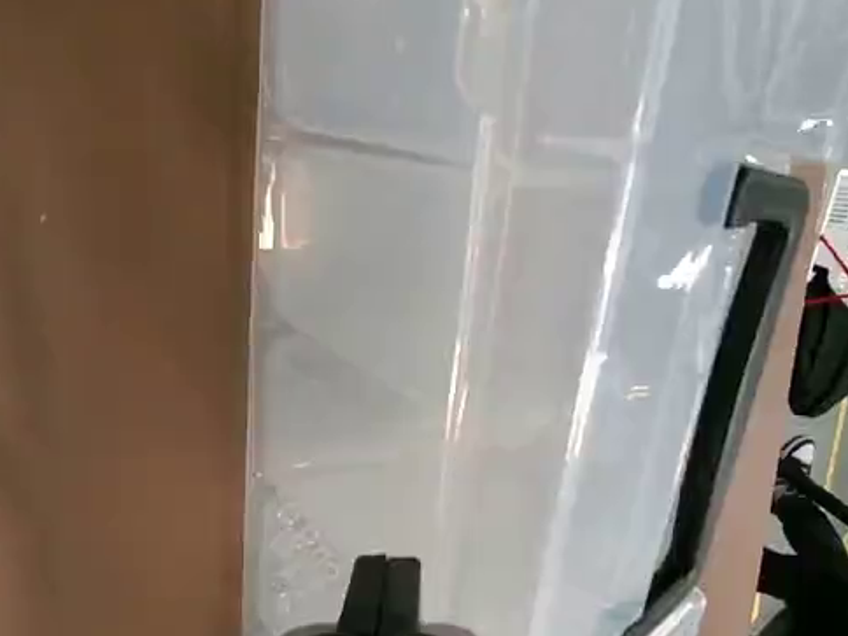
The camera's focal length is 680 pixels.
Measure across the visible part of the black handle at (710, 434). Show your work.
Actual size ≈ 27.5 cm
Edges: (663, 619), (777, 174)
Apparent size = √((777 − 663)² + (619 − 174)²) = 459 px
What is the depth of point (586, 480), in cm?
34.3
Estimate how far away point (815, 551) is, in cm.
187.3
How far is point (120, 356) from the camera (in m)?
0.198
